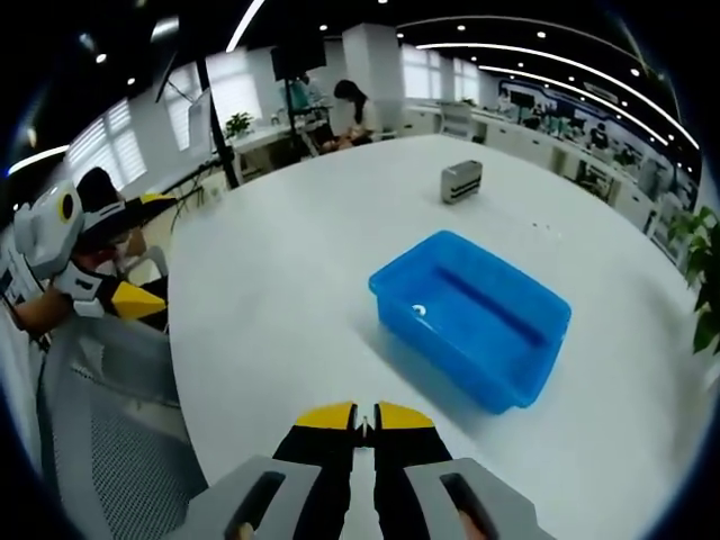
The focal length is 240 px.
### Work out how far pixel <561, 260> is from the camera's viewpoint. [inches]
11.2 inches.

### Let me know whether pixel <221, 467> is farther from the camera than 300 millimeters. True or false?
False.

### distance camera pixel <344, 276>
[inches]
11.5 inches.

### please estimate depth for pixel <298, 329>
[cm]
24.2 centimeters.

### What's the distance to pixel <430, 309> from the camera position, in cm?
24.3 centimeters.

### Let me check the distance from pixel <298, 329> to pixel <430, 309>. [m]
0.140 meters.

